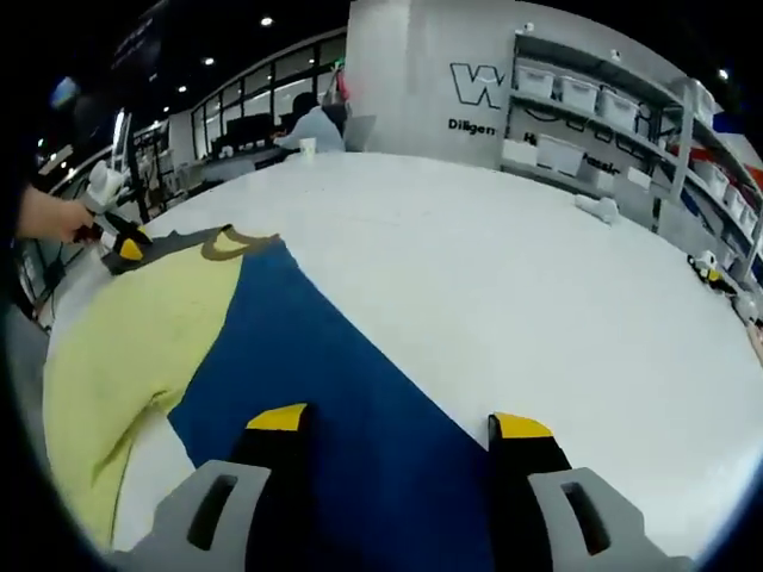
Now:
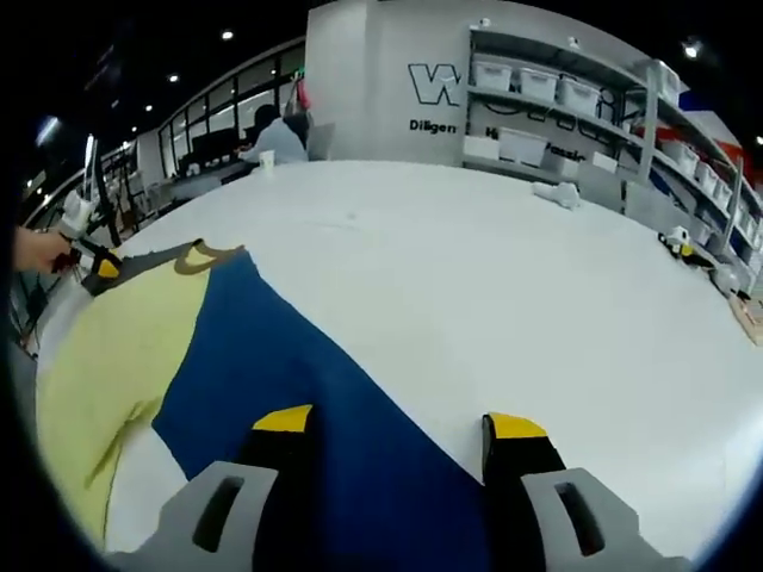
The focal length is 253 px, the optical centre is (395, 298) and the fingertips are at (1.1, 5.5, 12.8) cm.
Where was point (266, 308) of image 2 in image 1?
[301, 299]
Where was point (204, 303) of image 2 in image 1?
[236, 290]
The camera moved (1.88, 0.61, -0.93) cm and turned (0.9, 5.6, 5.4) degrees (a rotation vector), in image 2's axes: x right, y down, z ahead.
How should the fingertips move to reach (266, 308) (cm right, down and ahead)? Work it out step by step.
Same point in image 1: (301, 299)
Lens distortion: too large to triangulate
Depth ~ 18.6 cm
Right of the camera ~ -10.5 cm
Down from the camera ~ 0.7 cm
Offset = (right, down, depth) - fingertips = (-10.5, 0.7, 18.6) - (1.1, 5.5, 12.8) = (-11.6, -4.8, 5.8) cm
Would closing now pinch that exact spot? no
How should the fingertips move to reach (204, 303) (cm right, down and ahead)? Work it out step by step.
Same point in image 1: (236, 290)
Lens distortion: too large to triangulate
Depth ~ 18.8 cm
Right of the camera ~ -18.0 cm
Down from the camera ~ 0.4 cm
Offset = (right, down, depth) - fingertips = (-18.0, 0.4, 18.8) - (1.1, 5.5, 12.8) = (-19.1, -5.1, 6.0) cm
Would closing now pinch that exact spot? no
